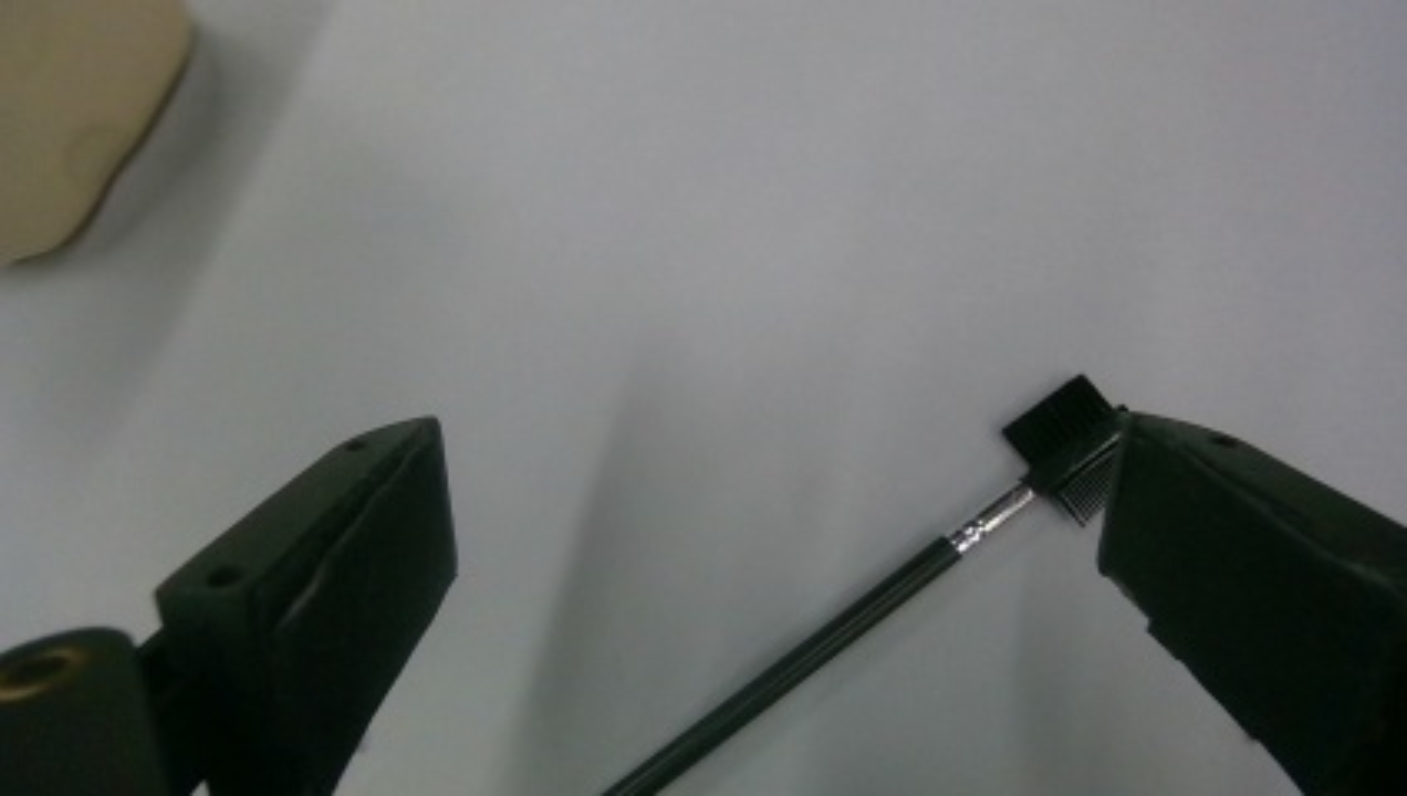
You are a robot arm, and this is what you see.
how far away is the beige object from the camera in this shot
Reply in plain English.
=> It's 14.7 centimeters away.
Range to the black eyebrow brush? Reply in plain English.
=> 15.5 centimeters from the camera.
